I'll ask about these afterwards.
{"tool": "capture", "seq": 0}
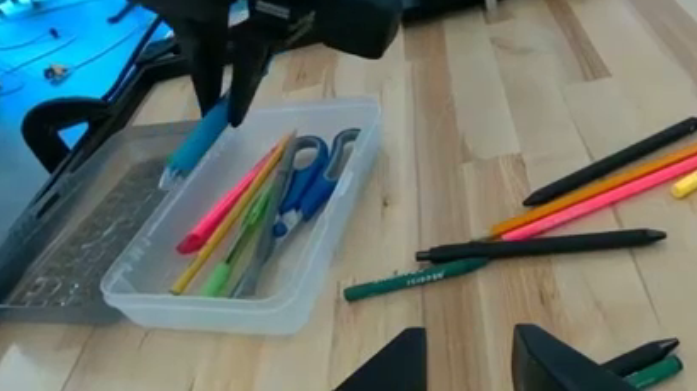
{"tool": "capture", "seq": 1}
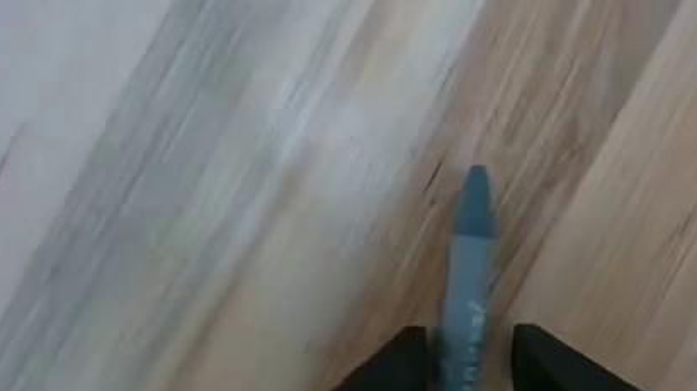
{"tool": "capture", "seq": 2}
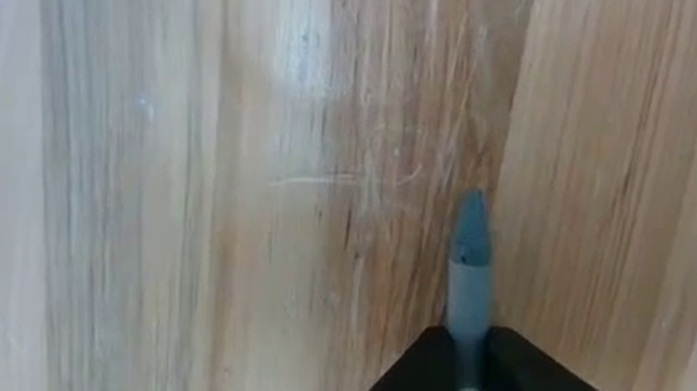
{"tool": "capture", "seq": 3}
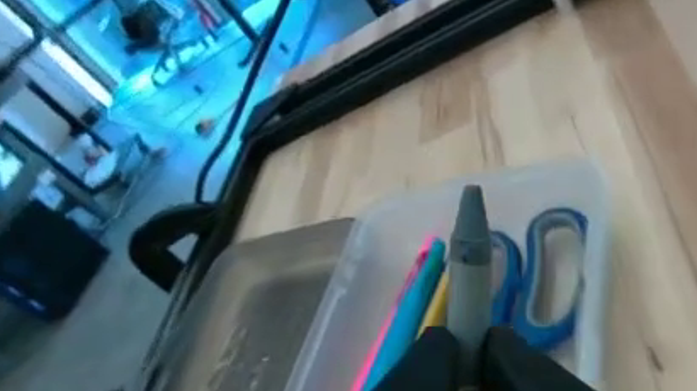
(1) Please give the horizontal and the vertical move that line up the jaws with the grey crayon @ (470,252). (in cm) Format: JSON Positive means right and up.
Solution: {"right_cm": -0.2, "up_cm": 2.3}
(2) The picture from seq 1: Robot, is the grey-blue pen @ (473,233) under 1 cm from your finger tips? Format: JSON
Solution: {"result": false}
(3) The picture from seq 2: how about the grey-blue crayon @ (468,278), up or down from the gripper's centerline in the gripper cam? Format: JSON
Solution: {"result": "up"}
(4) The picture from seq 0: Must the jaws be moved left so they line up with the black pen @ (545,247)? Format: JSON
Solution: {"result": false}
